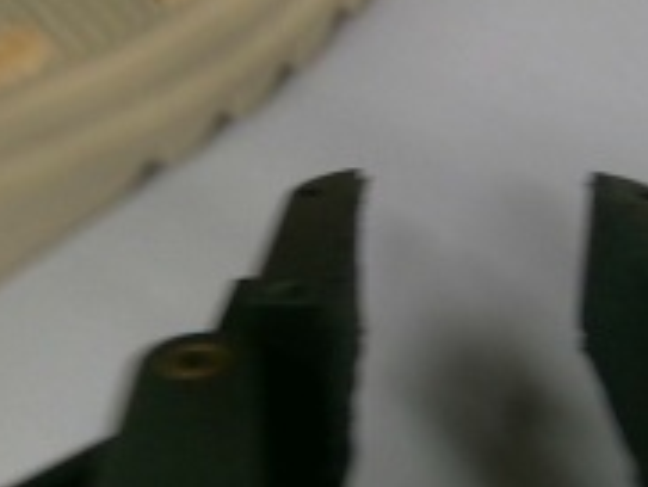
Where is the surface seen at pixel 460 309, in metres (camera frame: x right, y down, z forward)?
(0.025, 0.012, 0.140)

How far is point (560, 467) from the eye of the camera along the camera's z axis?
0.415ft

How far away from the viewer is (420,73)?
0.162 metres

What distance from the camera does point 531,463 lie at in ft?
0.418

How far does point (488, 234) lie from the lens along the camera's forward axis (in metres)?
0.145

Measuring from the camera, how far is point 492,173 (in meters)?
0.150

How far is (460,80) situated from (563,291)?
0.050 m

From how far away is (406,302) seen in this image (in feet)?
0.465

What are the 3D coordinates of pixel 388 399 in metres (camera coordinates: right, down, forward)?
(0.011, 0.026, 0.135)

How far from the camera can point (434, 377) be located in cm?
13.5

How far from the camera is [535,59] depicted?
158 millimetres

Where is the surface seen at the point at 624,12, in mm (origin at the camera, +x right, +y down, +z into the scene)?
(64, -49, 158)

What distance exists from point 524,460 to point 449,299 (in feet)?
0.099

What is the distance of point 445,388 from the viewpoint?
0.134m
